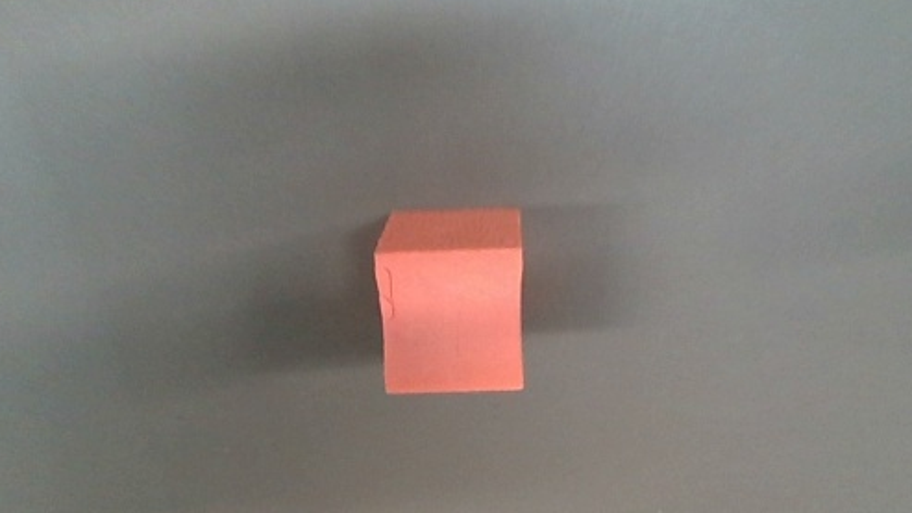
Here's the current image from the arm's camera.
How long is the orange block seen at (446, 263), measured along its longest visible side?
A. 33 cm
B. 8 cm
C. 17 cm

B. 8 cm

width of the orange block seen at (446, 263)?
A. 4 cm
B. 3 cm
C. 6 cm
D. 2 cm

C. 6 cm

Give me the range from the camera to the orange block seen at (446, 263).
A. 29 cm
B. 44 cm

A. 29 cm

